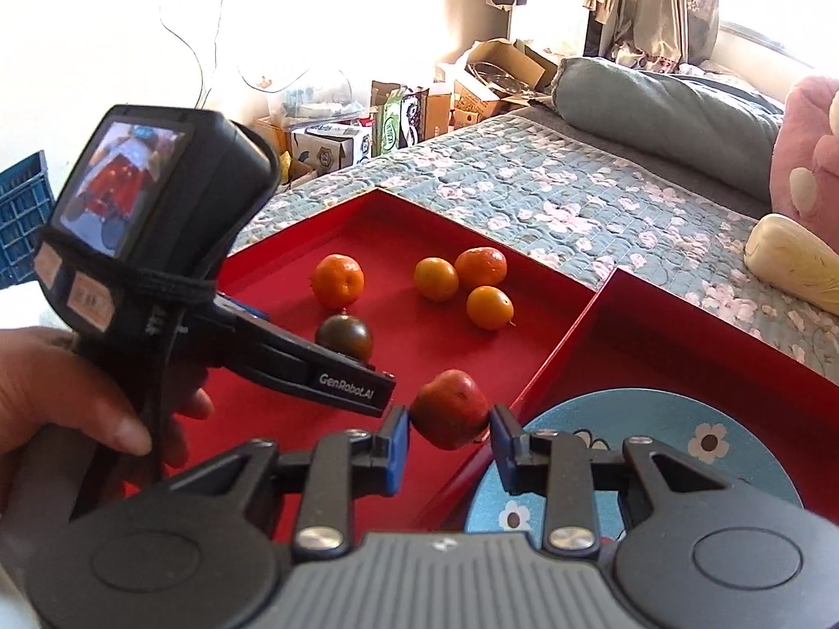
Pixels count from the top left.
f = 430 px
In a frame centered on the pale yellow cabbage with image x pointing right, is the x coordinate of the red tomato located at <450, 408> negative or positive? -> Negative
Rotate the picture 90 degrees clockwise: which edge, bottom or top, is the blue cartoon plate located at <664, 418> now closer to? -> Bottom
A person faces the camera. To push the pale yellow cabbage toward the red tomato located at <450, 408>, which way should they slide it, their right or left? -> Right
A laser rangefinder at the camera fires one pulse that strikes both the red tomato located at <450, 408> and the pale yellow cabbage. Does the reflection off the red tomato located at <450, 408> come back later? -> No
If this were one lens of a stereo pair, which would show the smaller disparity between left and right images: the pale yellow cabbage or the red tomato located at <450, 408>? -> The pale yellow cabbage
